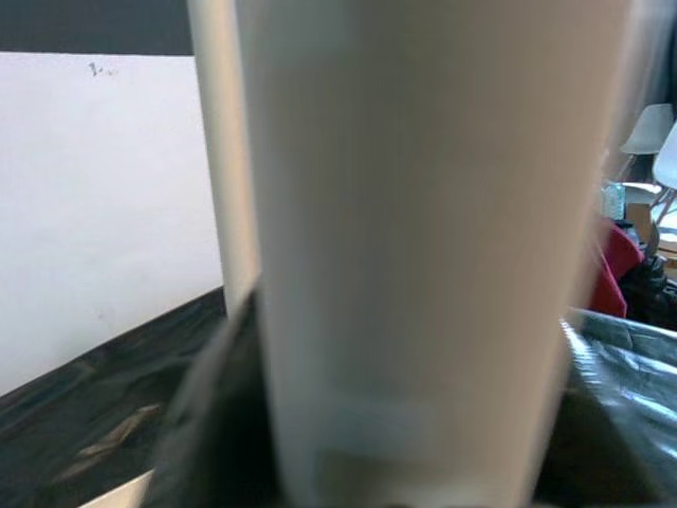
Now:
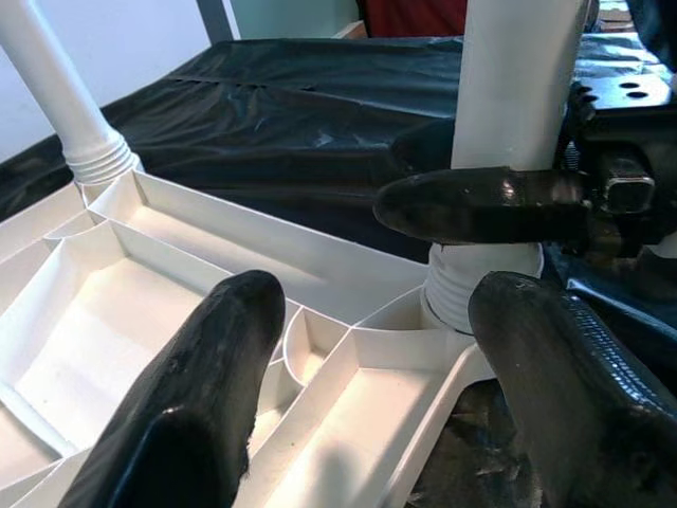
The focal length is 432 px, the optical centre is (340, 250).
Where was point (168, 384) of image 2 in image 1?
on the gripper
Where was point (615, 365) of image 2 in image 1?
on the gripper
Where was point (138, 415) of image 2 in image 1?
on the gripper
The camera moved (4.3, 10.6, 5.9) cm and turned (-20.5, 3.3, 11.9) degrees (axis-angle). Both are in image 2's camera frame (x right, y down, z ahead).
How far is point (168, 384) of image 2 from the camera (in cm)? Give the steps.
Match in image 1: it moves with the camera, so can't triangulate
Estimated depth ~ 6.0 cm
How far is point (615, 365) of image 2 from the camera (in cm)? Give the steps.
Match in image 1: it moves with the camera, so can't triangulate
Estimated depth ~ 6.0 cm
